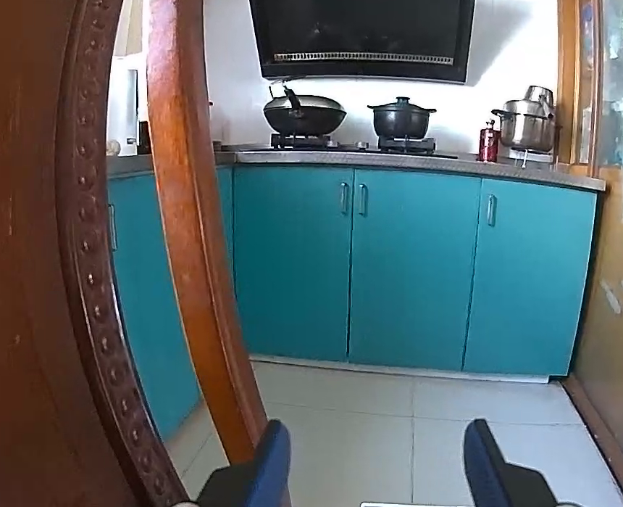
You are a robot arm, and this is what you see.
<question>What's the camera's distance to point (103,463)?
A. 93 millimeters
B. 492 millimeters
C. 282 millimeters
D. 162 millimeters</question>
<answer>D</answer>
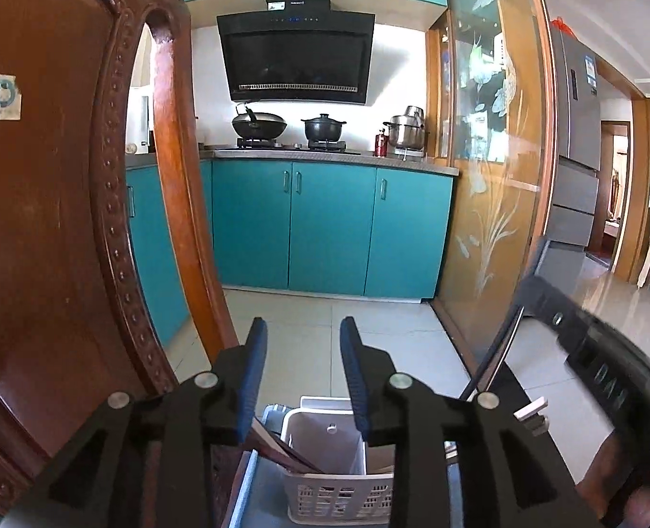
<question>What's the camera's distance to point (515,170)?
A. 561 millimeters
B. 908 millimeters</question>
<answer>B</answer>
